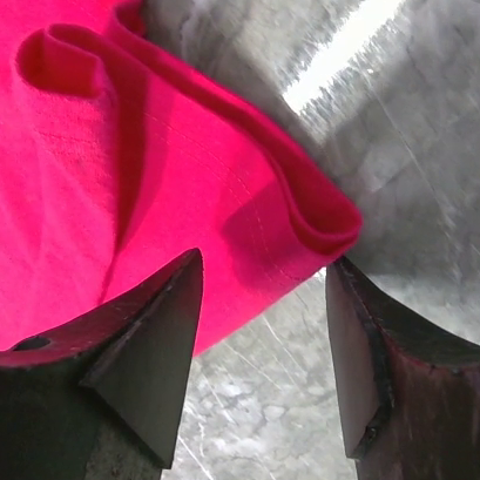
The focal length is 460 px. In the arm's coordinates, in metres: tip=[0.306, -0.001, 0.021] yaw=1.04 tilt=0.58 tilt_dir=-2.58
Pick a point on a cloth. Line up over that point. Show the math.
Cloth: pixel (67, 156)
Where the gripper would land: (263, 261)
Offset right in the image ≈ -0.042 m
Offset up in the image ≈ 0.042 m
Image right, in the arm's axes = (cos(yaw), sin(yaw)) = (cos(1.04), sin(1.04)) = (0.506, 0.862)
Image up, in the arm's axes = (-sin(yaw), cos(yaw)) = (-0.862, 0.506)
Move = offset right × image right + offset up × image up = -0.042 × (0.506, 0.862) + 0.042 × (-0.862, 0.506) = (-0.057, -0.015) m
New position = tip + move = (0.306, -0.001) + (-0.057, -0.015) = (0.249, -0.016) m
Length of the move = √((-0.057)² + (-0.015)²) = 0.059 m
Lined up to begin with (within 0.02 m)? 0.059 ≥ 0.02, so no
